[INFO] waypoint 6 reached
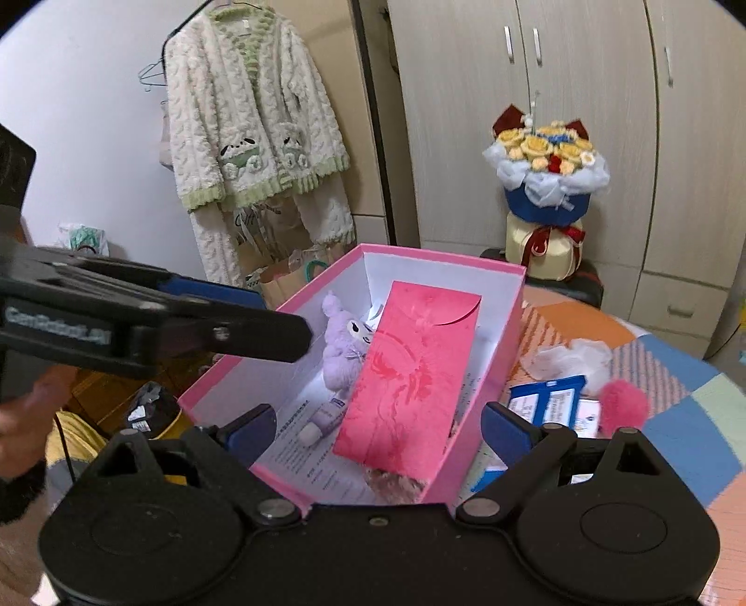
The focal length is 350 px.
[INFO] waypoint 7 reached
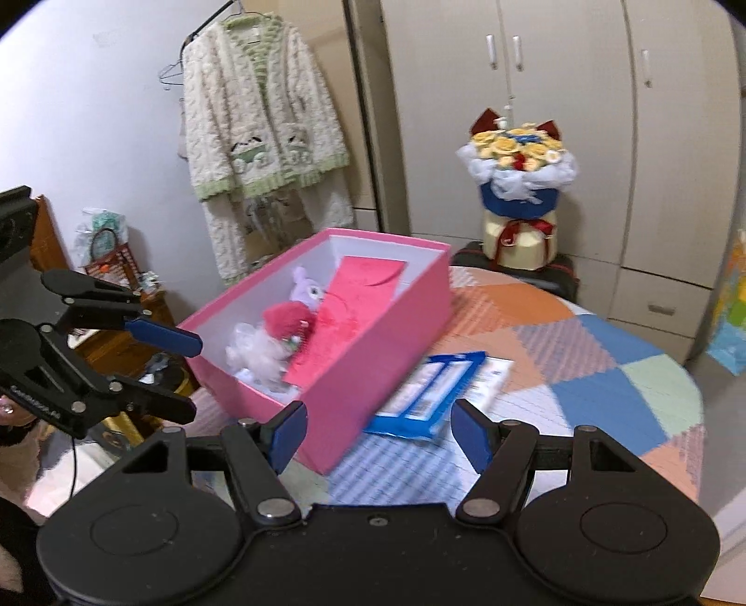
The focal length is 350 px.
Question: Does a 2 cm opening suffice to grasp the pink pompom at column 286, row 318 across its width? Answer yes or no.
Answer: no

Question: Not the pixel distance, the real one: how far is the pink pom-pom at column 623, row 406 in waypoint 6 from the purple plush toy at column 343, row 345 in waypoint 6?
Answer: 28.2 cm

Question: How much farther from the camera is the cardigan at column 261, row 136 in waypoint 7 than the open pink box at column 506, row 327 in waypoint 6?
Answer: 66.2 cm

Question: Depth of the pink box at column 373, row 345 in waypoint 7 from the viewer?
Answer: 31.9 cm

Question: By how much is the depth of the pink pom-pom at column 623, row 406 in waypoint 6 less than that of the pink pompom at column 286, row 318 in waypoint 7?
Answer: 12.1 cm

